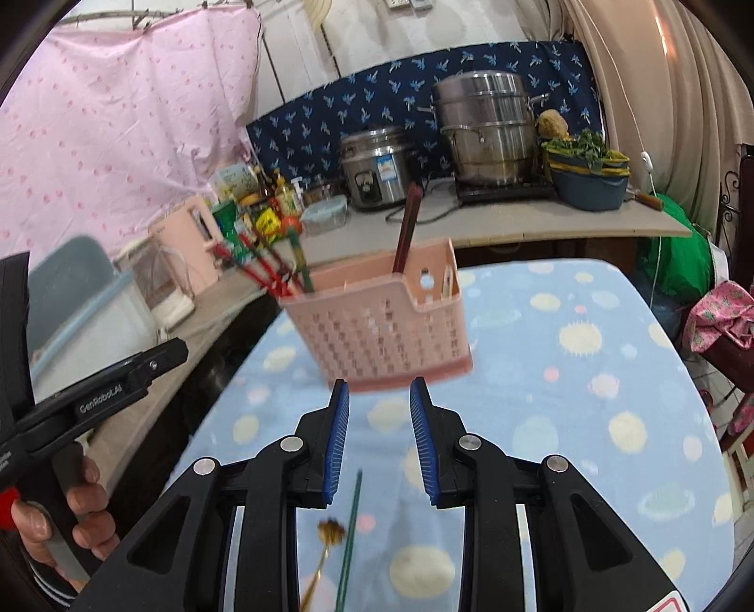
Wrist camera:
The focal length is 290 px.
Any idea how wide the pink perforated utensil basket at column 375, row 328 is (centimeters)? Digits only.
17.7
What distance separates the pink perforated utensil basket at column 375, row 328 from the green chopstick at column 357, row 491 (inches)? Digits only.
6.6
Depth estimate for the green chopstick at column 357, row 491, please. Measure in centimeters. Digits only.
24.8
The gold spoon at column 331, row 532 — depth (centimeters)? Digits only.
21.0
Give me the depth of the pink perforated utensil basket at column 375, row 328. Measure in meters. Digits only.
0.301
